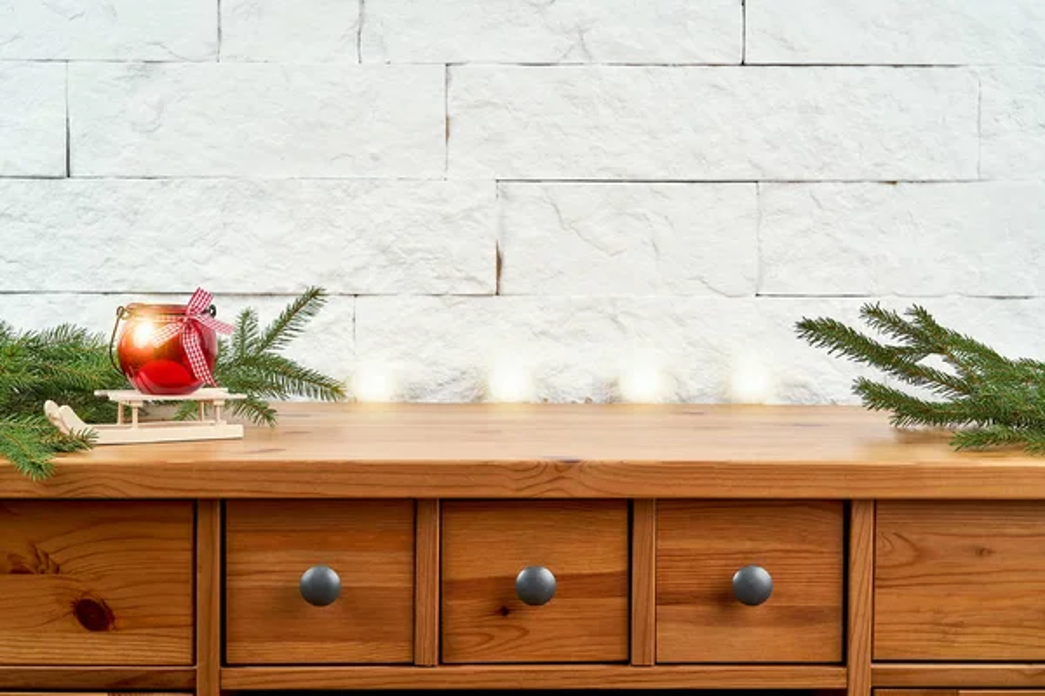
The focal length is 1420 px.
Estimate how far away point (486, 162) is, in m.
1.53
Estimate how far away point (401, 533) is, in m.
1.11
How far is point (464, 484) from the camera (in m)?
1.08
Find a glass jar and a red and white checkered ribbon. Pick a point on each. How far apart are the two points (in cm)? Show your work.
Glass jar: at (164, 355), depth ≈ 116.2 cm
Red and white checkered ribbon: at (194, 333), depth ≈ 117.7 cm
Offset across the image ≈ 2.8 cm
Depth offset = 117.7 - 116.2 = 1.5 cm
Distance = √(offset across the image² + depth offset²) = √(2.8² + 1.5²) = 3.2 cm
